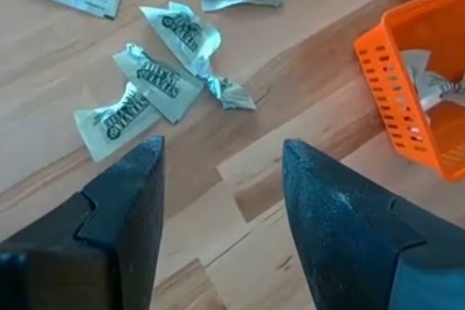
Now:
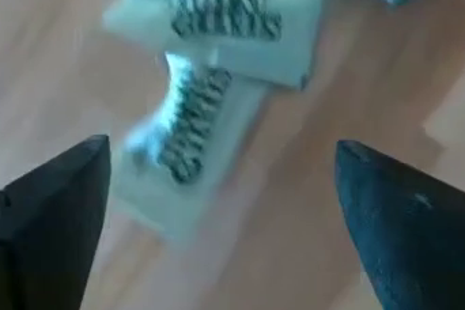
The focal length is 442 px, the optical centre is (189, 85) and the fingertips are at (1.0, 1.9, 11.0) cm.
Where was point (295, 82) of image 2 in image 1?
[173, 120]
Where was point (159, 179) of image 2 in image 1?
[100, 130]
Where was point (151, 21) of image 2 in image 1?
[130, 65]
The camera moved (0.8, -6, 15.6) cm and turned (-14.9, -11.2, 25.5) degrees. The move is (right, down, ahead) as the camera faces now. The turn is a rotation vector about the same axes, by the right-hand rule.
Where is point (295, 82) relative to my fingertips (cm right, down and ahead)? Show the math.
In image 1: (173, 120)
Lens distortion: small
Corrected for the turn = (173, 120) rotated by (14.9, 11.2, -25.5) degrees = (249, -9)
Disparity in y = -9 − 82 = -91 px
Pixels from centre = -9 − 85 = -94 px
Depth = (focal length × move down − pixels from centre × move ahead) / disparity = (442 × (-6) − (-94) × 15.6) / (-91) = (-2652 − (-1466.4)) / (-91) = -1185.6 / (-91) = 13.0 cm
Right of the camera = (x − centre x) × depth / focal length = (295 − 189) × 13.0 / 442 = 3.1 cm
Down from the camera = (y − centre y) × depth / focal length = (82 − 85) × 13.0 / 442 = -0.1 cm
Offset = (right, down, depth) − fingertips = (3.1, -0.1, 13.0) − (1.0, 1.9, 11.0) = (2.1, -2.0, 2.0) cm
Between the fingers? no
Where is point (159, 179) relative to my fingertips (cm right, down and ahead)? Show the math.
In image 1: (100, 130)
Lens distortion: small
Corrected for the turn = (100, 130) rotated by (14.9, 11.2, -25.5) degrees = (188, 33)
Disparity in y = 33 − 179 = -146 px
Pixels from centre = 33 − 85 = -52 px
Depth = (focal length × move down − pixels from centre × move ahead) / disparity = (442 × (-6) − (-52) × 15.6) / (-146) = (-2652 − (-811.2)) / (-146) = -1840.8 / (-146) = 12.6 cm
Right of the camera = (x − centre x) × depth / focal length = (159 − 189) × 12.6 / 442 = -0.9 cm
Down from the camera = (y − centre y) × depth / focal length = (179 − 85) × 12.6 / 442 = 2.7 cm
Offset = (right, down, depth) − fingertips = (-0.9, 2.7, 12.6) − (1.0, 1.9, 11.0) = (-1.9, 0.8, 1.6) cm
Between the fingers? maybe
